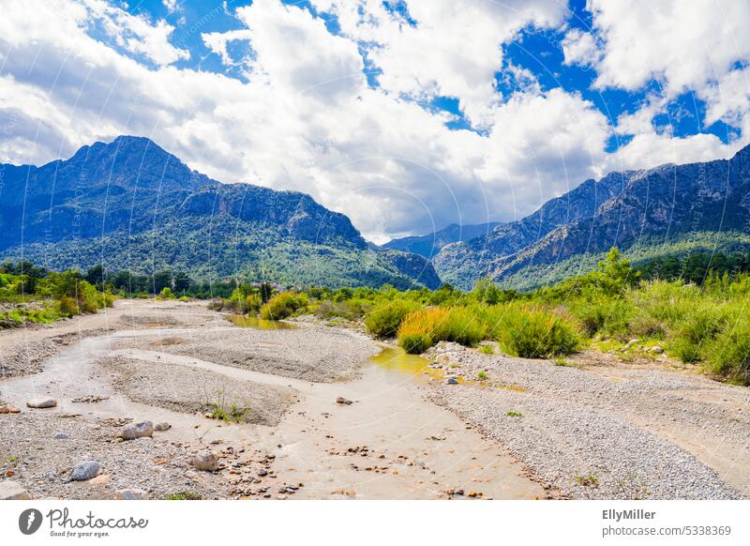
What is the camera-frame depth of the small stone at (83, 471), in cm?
504.3
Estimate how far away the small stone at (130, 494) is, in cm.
469.9
